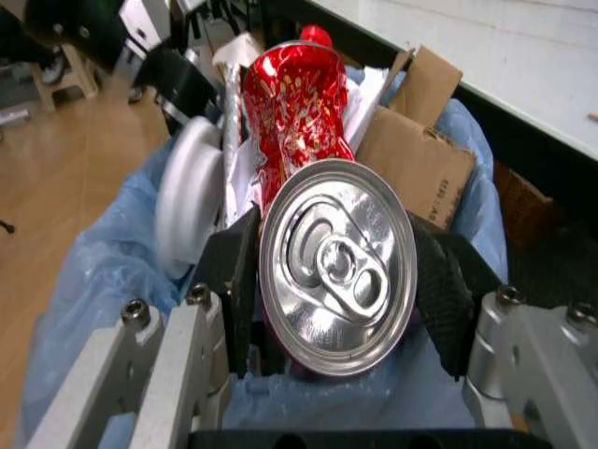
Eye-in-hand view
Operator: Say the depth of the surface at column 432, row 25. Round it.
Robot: About 35 cm.
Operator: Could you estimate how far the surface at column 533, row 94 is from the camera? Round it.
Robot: About 25 cm.
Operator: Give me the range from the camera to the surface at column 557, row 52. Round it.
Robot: About 28 cm.
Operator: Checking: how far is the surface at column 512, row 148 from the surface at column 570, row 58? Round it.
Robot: About 8 cm.
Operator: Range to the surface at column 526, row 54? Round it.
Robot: About 28 cm.
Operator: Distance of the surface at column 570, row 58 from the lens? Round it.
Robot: About 27 cm.
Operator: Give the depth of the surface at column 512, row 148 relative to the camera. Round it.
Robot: About 26 cm.
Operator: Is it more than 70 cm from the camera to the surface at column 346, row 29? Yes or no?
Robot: No.
